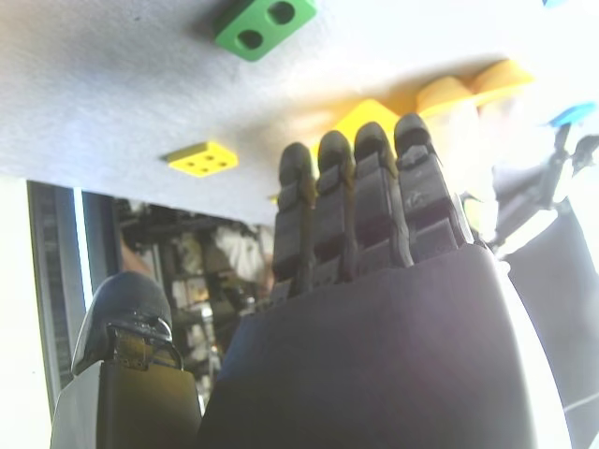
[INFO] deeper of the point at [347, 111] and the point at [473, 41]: The point at [347, 111]
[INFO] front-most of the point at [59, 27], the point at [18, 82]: The point at [59, 27]
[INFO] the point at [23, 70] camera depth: 13.7 cm
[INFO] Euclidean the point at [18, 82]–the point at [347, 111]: 20.3 cm
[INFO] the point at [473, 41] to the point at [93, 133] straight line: 26.0 cm
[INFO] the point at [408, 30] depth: 16.3 cm
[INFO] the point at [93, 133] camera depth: 19.7 cm
